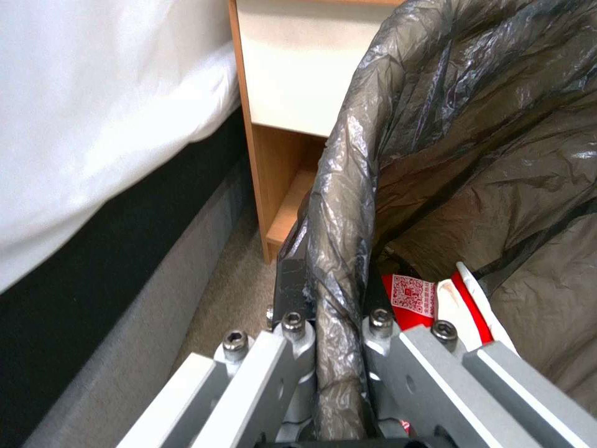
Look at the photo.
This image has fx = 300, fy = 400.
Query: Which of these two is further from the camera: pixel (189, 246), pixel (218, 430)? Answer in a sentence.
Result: Pixel (189, 246) is farther.
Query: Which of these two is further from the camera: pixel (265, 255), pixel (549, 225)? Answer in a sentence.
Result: Pixel (265, 255) is farther.
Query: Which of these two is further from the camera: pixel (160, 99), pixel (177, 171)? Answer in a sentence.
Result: Pixel (177, 171) is farther.
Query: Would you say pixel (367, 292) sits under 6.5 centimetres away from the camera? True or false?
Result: False
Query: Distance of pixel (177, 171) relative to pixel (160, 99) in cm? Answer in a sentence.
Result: I get 9.7 centimetres.
